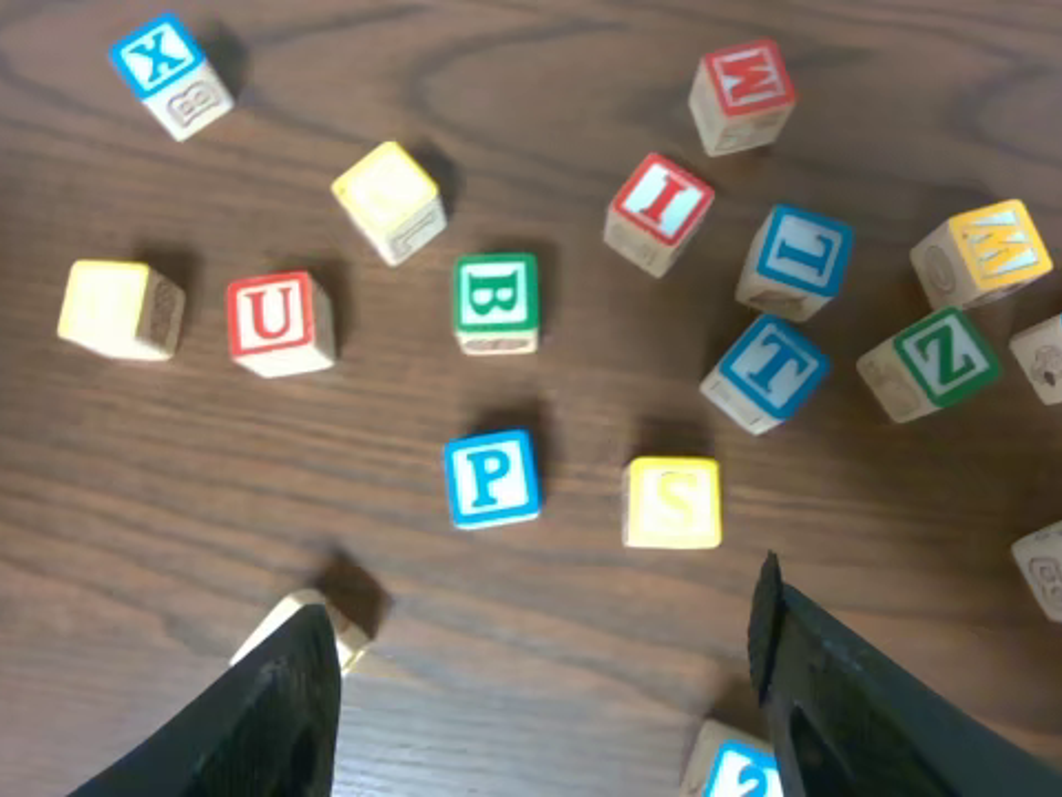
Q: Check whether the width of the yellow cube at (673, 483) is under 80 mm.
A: Yep
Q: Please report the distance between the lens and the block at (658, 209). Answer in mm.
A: Approximately 268 mm
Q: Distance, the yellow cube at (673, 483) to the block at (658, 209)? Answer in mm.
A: Approximately 102 mm
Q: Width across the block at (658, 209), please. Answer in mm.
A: Approximately 32 mm
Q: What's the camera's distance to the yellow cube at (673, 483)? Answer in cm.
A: Approximately 24.6 cm
